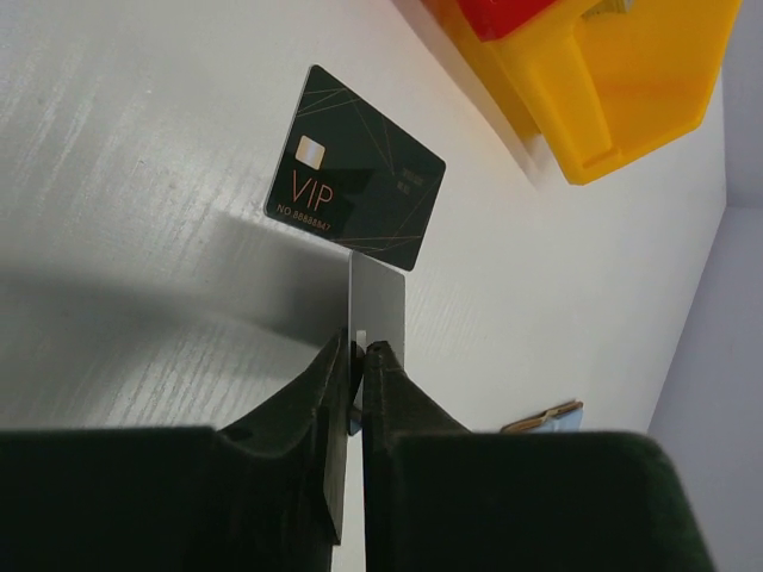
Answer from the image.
the black VIP credit card seen at (x=355, y=184) distance (gripper tips):
7 cm
